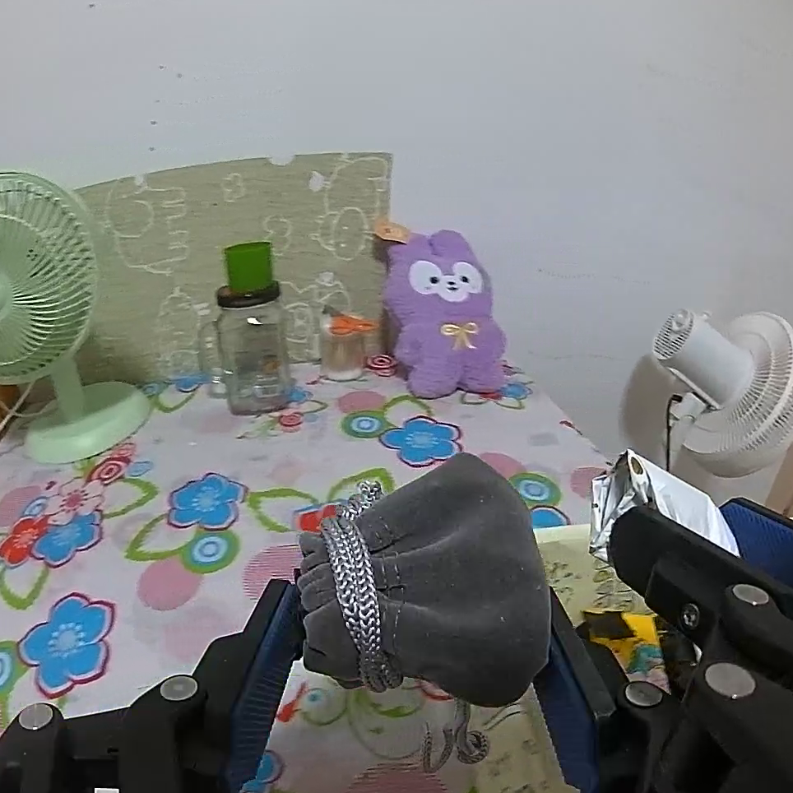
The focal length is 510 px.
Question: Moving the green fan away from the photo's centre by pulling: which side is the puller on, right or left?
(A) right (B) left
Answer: (B)

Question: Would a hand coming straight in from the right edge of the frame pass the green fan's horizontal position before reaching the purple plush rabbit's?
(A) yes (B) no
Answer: (B)

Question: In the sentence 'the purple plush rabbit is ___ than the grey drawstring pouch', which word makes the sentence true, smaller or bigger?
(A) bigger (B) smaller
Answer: (A)

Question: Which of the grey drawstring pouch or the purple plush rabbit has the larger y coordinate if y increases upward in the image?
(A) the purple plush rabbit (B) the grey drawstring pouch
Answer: (A)

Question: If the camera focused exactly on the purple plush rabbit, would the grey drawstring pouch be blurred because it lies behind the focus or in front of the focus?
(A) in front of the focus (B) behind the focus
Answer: (A)

